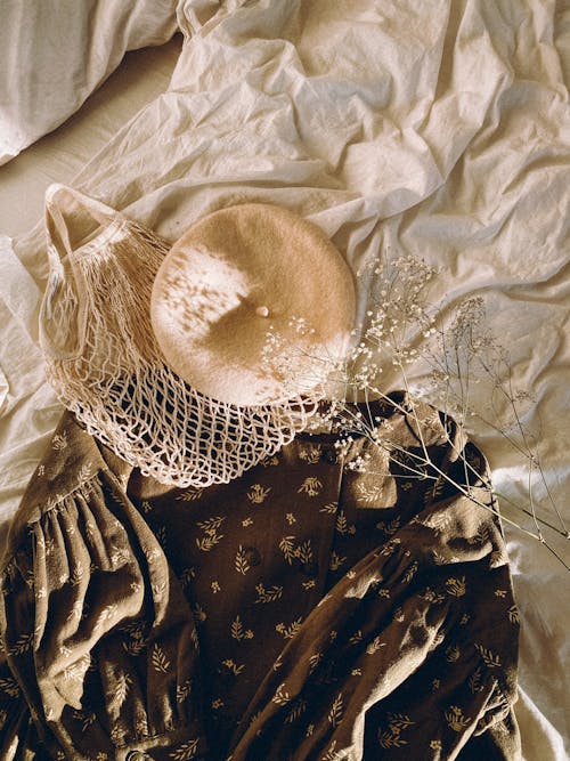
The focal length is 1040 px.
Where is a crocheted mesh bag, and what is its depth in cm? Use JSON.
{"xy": [133, 359], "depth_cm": 135.6}
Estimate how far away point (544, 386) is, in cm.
128.7
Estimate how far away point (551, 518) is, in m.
1.278
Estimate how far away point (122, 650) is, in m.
1.247
